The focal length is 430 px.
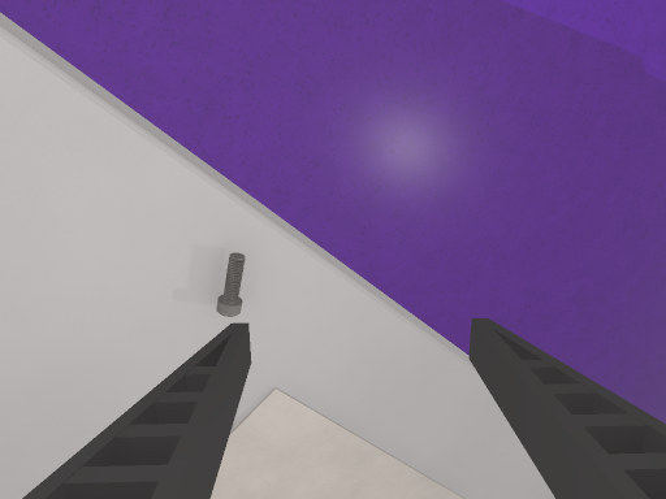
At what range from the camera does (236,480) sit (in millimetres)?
210

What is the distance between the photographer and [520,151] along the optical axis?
1.138 metres

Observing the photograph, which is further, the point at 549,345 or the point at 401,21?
the point at 549,345

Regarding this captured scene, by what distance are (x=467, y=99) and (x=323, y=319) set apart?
96.9 centimetres

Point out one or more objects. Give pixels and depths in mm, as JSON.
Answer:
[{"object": "bolt", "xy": [232, 287], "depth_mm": 162}]

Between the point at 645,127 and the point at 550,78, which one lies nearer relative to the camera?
the point at 550,78

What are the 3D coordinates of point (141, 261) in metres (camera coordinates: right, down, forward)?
(-0.068, 0.004, 0.153)

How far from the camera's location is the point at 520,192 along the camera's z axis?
1.196 meters

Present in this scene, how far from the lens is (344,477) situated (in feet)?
0.781

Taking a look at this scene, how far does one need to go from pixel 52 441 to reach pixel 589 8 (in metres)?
1.308

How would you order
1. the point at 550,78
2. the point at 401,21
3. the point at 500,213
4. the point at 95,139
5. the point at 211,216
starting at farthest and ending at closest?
the point at 500,213 → the point at 550,78 → the point at 401,21 → the point at 211,216 → the point at 95,139

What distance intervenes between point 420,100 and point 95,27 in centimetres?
64.8

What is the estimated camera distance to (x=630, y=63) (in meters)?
1.150

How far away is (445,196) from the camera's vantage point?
111.1cm

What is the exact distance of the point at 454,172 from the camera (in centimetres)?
109.0

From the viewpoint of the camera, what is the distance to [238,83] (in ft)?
2.730

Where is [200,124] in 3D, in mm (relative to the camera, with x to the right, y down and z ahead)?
(-255, -242, 837)

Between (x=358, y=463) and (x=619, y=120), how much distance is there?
1.349 m
